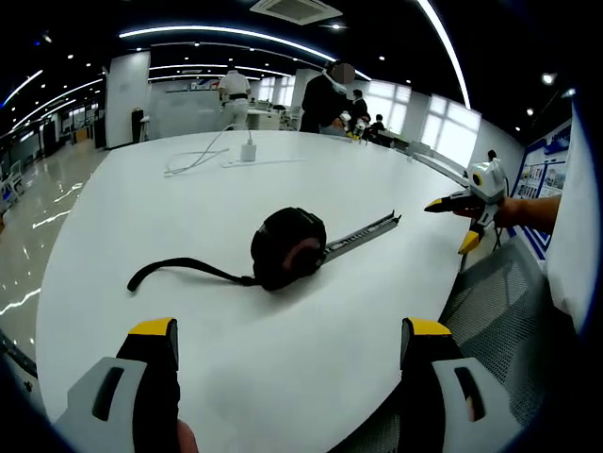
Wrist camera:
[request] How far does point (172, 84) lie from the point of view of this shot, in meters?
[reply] Point (172, 84) sits about 4.007 m away.
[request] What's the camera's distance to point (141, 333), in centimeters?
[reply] Maybe 6.0 cm.
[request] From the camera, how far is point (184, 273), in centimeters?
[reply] It's about 21.3 cm away.
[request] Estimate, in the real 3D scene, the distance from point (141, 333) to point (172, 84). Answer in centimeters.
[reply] roughly 703.8 cm
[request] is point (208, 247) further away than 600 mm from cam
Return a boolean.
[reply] False
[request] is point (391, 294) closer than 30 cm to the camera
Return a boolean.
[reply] True
